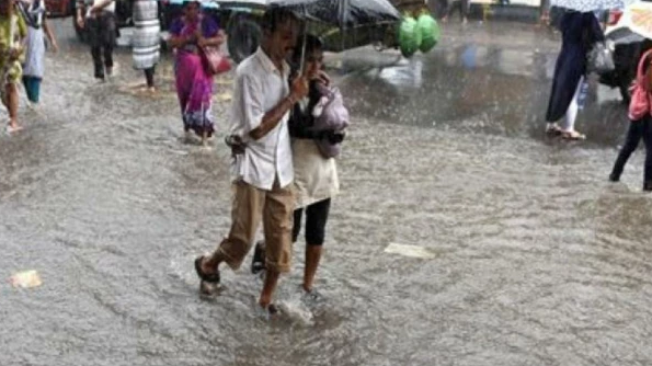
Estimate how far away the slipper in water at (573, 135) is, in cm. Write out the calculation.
Edge pixels: (561, 135), (585, 135)
Physical size ≈ 24.9 cm
Size in the image = 585 − 561 = 24 px
Focal length ≈ 780 px
Distance = focal length × physical size / size in the image = 780 × 24.9 / 24 = 809.2 cm
